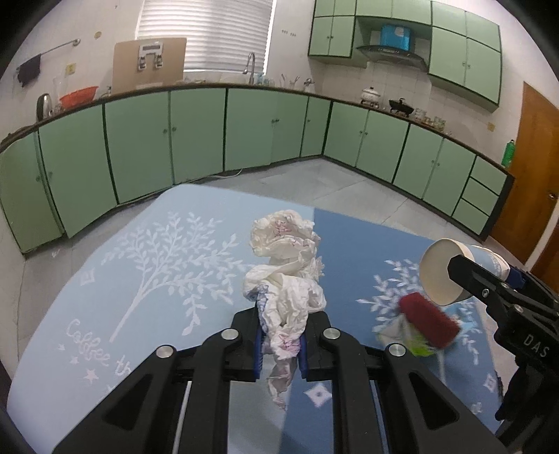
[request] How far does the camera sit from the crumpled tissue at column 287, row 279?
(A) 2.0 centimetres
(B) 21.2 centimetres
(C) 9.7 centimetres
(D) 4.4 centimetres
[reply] C
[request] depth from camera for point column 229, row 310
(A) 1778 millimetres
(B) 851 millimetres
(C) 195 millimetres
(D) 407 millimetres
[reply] C
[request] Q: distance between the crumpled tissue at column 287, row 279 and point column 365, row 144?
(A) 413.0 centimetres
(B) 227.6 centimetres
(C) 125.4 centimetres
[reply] B
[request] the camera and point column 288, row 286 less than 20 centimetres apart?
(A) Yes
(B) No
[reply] A
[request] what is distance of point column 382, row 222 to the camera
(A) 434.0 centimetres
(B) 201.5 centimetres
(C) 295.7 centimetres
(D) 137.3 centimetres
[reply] D
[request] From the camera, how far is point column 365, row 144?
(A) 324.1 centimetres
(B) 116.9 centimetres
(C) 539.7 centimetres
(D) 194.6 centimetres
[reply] D
